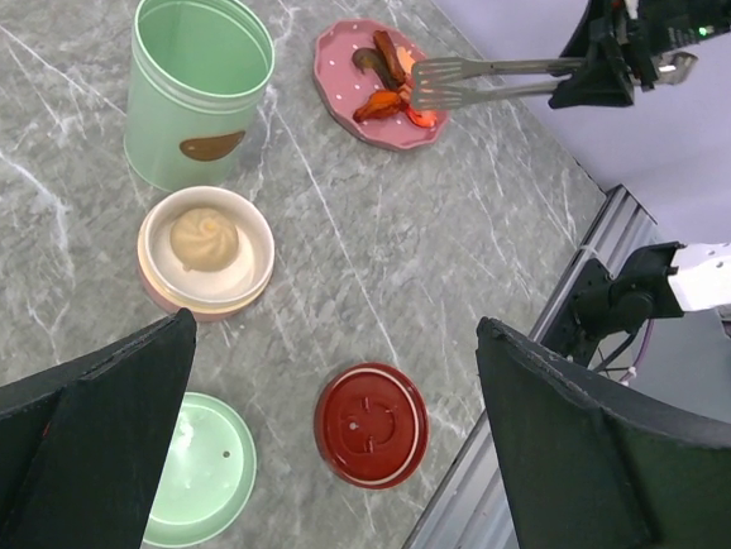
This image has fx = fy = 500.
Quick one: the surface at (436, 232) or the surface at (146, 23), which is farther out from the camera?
The surface at (436, 232).
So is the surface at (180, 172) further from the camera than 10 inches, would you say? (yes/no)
Yes.
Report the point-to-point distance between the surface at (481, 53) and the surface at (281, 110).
Approximately 15.9 inches.
